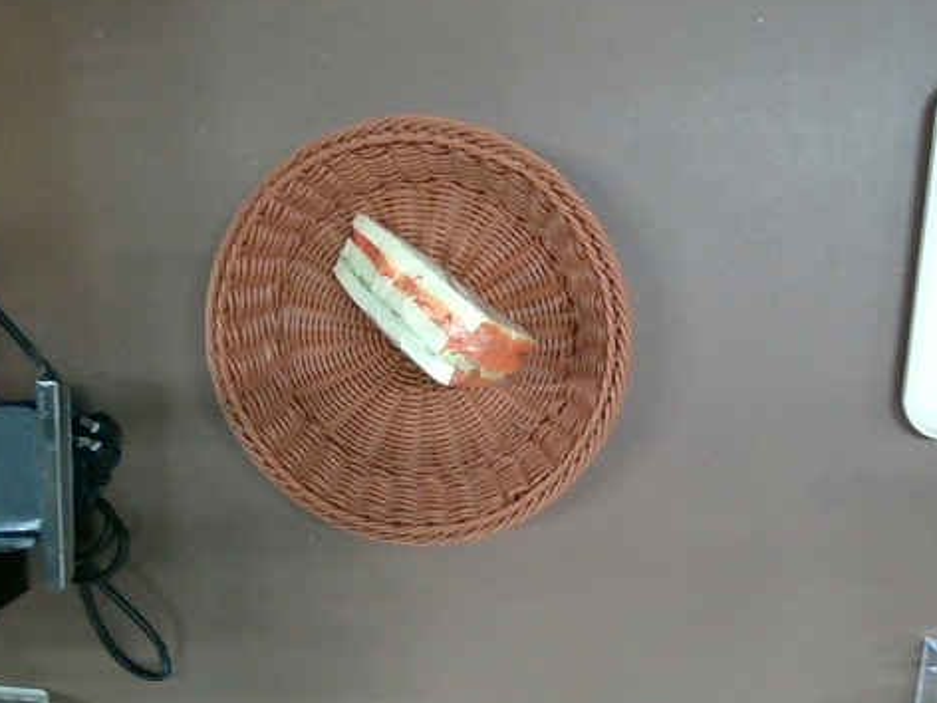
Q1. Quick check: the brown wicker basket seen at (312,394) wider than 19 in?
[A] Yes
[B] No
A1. [B] No

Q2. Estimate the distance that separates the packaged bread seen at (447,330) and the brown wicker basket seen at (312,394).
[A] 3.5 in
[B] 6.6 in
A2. [B] 6.6 in

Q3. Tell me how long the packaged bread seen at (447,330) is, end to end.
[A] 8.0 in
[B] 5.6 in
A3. [B] 5.6 in

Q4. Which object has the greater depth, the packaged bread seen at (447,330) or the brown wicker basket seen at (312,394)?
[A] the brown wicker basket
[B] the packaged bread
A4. [A] the brown wicker basket

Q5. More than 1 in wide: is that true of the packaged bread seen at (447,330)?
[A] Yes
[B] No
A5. [A] Yes

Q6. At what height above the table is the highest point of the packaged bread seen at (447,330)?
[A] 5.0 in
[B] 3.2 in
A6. [A] 5.0 in

